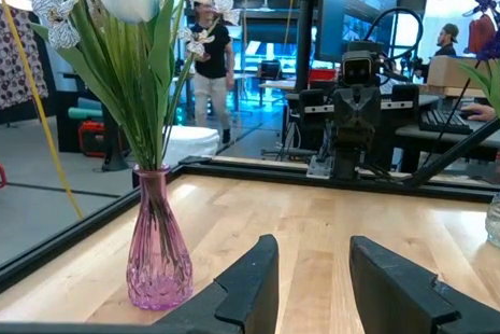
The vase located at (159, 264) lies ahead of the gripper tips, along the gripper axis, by 206mm.
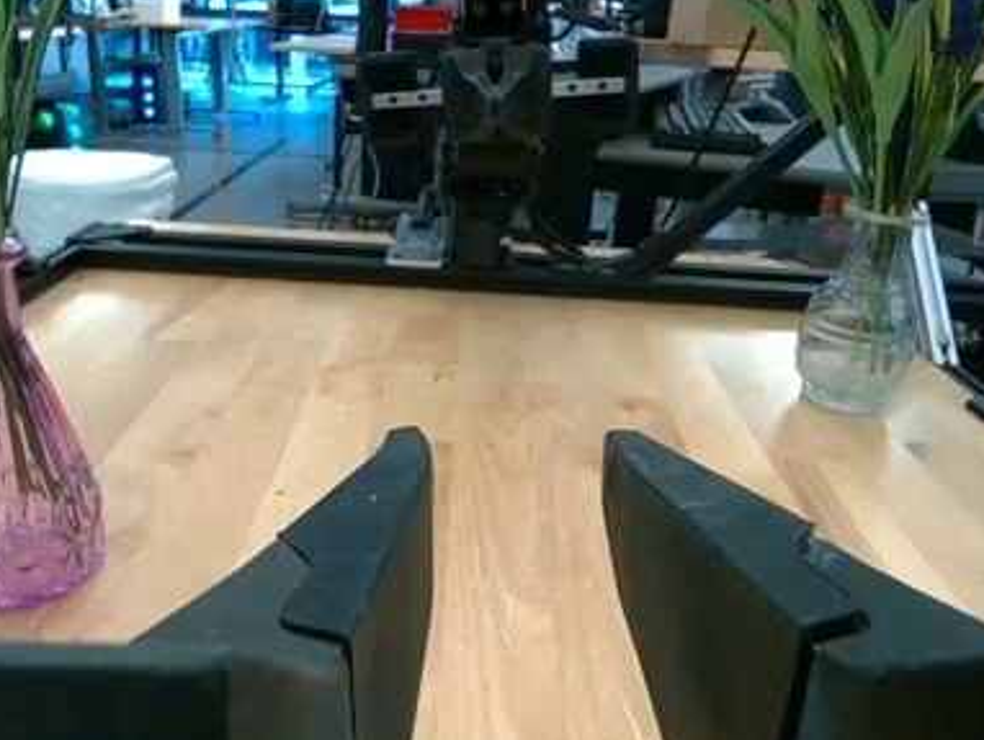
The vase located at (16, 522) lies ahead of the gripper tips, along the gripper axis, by 189mm.
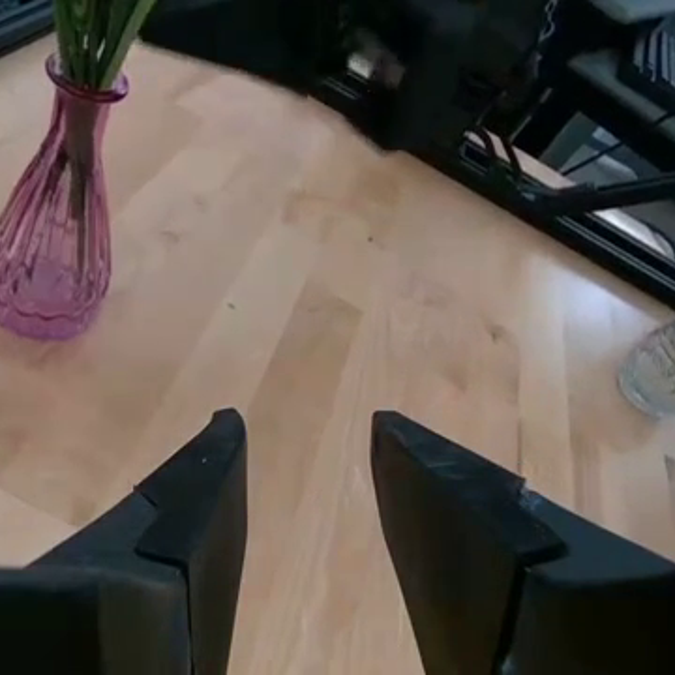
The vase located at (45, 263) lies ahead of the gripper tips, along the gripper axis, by 202mm.
